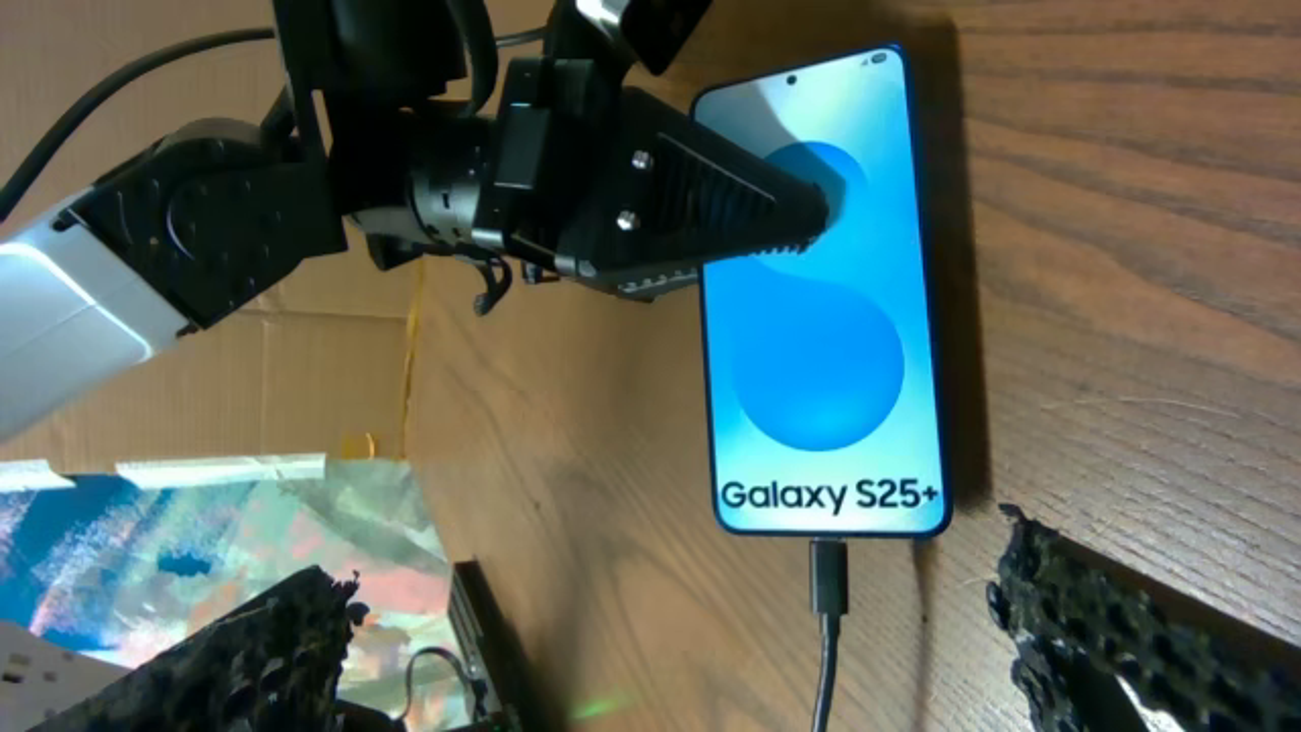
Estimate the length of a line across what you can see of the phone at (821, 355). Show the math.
Physical size ≈ 15.4 cm
Edge pixels: (799, 68), (835, 534)
Size in pixels = √((835 - 799)² + (534 - 68)²) = 467 px
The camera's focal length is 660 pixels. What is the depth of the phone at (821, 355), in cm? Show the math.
Depth = focal length · physical size / size in pixels = 660 · 15.4 / 467 = 21.8 cm
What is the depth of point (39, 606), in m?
0.815
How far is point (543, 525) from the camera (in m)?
0.498
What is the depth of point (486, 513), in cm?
61.4
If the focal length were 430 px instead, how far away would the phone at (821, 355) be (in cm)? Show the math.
Depth = focal length · physical size / size in pixels = 430 · 15.4 / 467 = 14.2 cm
